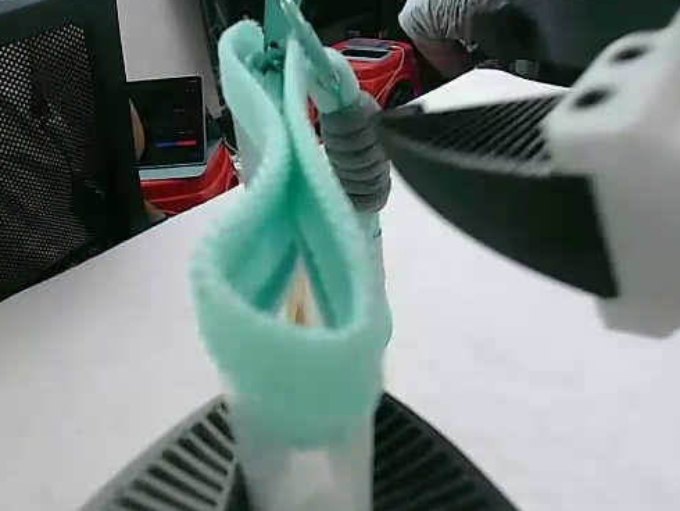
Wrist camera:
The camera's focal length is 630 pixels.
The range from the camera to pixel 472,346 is thirty-four centimetres.
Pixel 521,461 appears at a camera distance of twenty-eight centimetres.
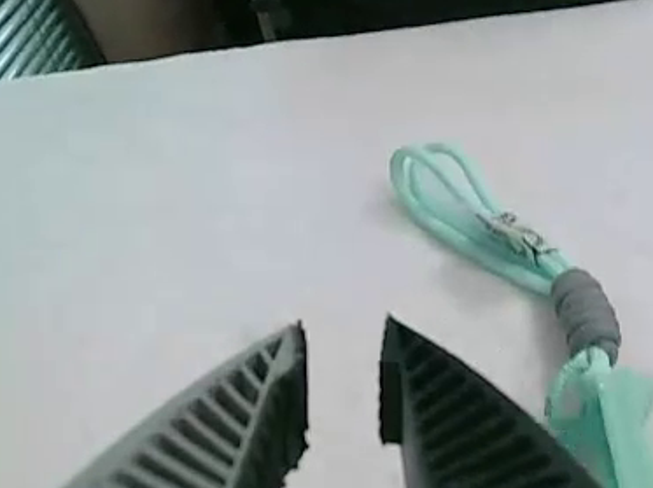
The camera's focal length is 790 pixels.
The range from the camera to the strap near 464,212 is thirty-two centimetres.
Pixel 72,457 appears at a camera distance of twenty-seven centimetres.
